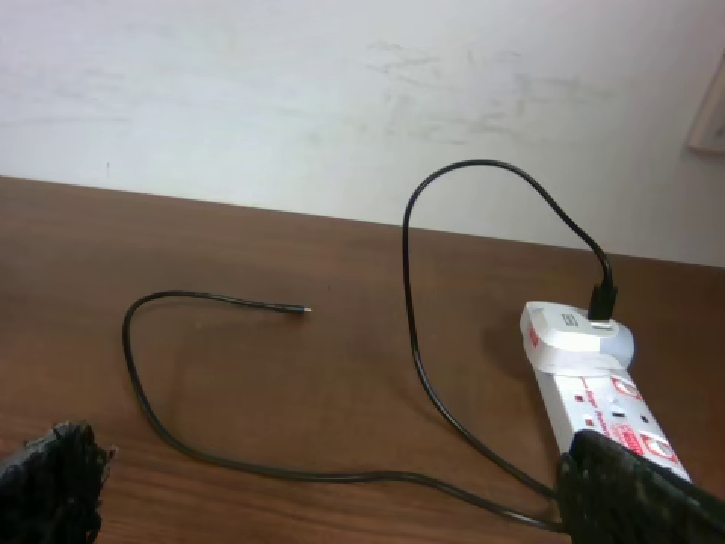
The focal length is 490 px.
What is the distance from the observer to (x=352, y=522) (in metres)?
0.266

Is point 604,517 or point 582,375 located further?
point 582,375

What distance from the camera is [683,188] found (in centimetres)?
59.0

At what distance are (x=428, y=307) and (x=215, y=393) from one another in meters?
0.215

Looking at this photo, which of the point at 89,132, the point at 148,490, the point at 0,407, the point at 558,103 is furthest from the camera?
the point at 89,132

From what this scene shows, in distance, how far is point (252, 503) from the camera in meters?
0.267

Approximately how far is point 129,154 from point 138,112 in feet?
0.187

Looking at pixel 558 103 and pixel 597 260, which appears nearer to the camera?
pixel 558 103

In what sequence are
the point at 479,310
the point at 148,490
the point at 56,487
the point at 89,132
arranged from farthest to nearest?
the point at 89,132 → the point at 479,310 → the point at 148,490 → the point at 56,487

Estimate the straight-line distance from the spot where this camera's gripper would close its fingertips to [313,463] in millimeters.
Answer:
218

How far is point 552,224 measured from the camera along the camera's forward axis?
0.620 meters

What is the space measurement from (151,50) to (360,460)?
0.501m

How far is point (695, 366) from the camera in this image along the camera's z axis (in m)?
0.436

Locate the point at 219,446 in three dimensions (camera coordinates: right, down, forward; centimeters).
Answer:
(-8.8, 10.8, 29.7)

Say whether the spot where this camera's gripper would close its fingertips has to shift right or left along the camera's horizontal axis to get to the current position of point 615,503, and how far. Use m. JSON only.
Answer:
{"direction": "right", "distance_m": 0.046}

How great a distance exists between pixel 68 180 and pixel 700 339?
2.444 feet

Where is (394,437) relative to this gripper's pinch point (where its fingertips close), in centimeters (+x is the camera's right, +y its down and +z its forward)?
(2.6, 7.4, 22.7)

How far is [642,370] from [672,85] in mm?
322

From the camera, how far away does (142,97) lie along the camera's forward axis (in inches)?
22.38

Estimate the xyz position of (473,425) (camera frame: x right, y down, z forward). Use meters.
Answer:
(0.076, 0.105, 0.341)

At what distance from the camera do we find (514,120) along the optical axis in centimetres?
56.4

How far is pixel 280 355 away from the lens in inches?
14.94

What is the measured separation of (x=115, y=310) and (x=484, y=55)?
0.450 metres

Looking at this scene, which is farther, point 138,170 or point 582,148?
point 138,170

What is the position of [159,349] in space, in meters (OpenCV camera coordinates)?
(-0.156, 0.060, 0.368)

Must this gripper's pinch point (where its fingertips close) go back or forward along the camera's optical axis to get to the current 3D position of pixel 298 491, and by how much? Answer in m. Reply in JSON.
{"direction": "forward", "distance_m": 0.183}

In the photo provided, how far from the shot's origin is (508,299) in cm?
49.8
